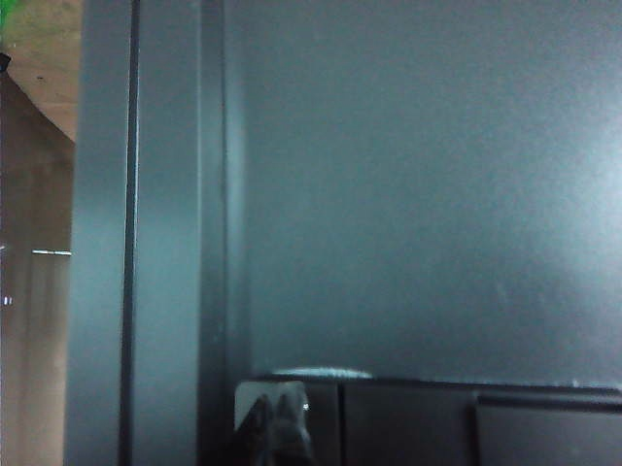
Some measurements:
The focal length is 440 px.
**What is the depth value of point (13, 231)? Report lengths in m.**
Depth: 2.57 m.

**Guess how far point (13, 146) is from the lens. Report lengths in m.**
Approximately 2.49 m.

**Is the gap between the camera and point (52, 57) smaller than 1 m?**
No

**Quick one: point (165, 379) or point (3, 152), which is farther out from the camera?**
Point (3, 152).

**What distance is there between point (3, 152) and point (13, 146)? Report lengths in m.**
The distance is about 0.06 m.

**Which of these is closer to the viewer: point (399, 103) or point (32, 400)?**
Pretty sure it's point (399, 103).

